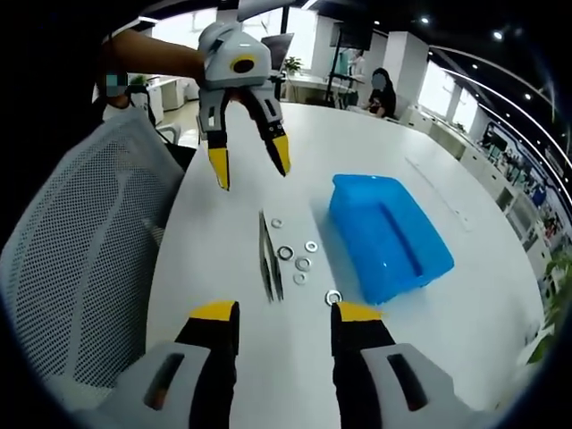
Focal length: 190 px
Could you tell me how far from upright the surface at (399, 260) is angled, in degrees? 90
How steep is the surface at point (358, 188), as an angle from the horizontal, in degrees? 86
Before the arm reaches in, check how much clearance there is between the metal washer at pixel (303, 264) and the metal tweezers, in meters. 0.018
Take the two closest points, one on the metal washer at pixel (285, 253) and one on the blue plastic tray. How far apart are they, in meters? 0.061
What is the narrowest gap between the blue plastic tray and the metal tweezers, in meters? 0.080
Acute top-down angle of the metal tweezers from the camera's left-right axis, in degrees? 80
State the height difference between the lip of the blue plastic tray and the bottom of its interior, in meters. 0.050
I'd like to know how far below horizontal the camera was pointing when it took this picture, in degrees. 46
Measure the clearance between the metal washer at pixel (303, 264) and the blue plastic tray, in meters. 0.044
